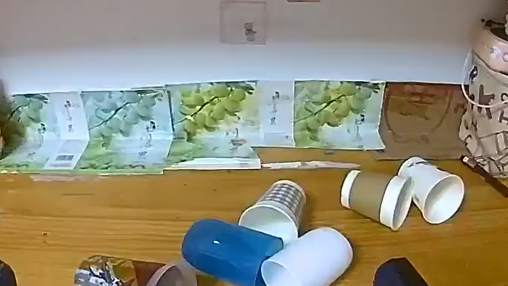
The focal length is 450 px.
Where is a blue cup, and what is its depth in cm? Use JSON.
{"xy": [230, 252], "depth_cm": 47.5}
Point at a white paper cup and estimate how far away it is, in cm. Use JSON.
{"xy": [432, 188], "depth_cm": 51.5}
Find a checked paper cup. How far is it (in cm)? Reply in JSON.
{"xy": [273, 207], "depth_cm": 51.0}
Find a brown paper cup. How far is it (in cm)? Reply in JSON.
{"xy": [376, 197], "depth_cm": 52.9}
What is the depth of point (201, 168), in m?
0.708
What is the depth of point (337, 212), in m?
0.587
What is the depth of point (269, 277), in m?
0.467
